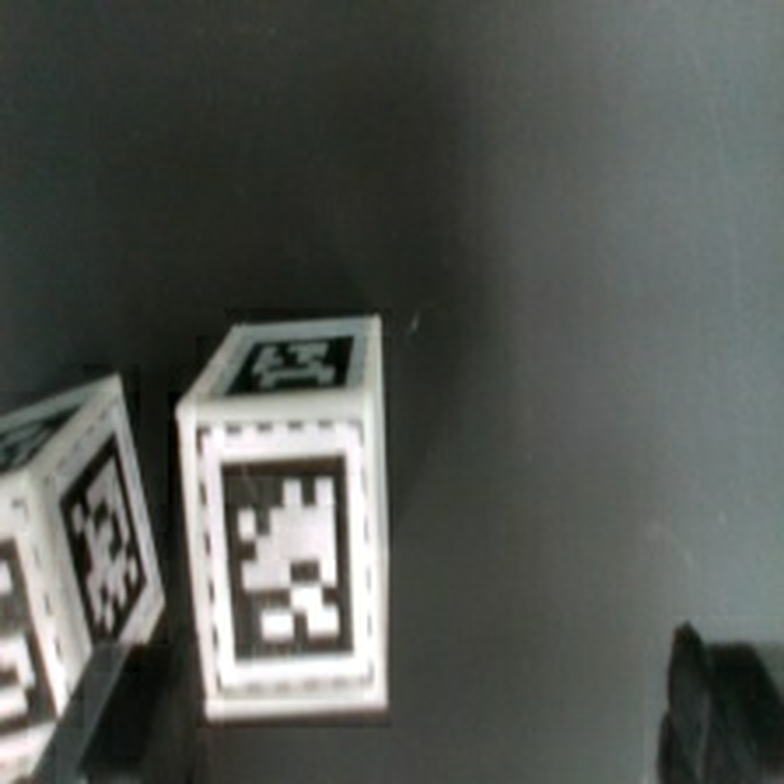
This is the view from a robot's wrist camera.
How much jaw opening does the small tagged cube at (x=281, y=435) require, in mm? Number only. 30
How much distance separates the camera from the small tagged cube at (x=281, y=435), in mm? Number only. 85
